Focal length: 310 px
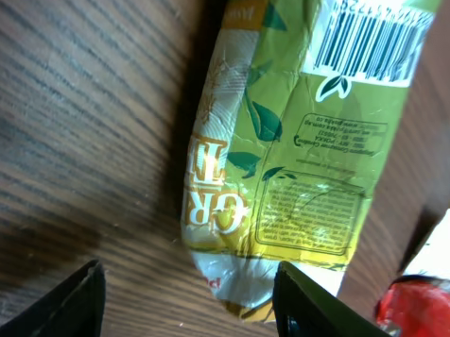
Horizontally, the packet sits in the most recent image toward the right.
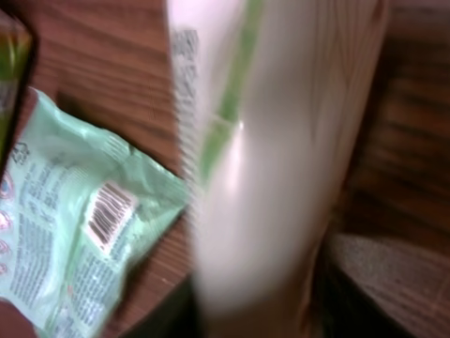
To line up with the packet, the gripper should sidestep left.
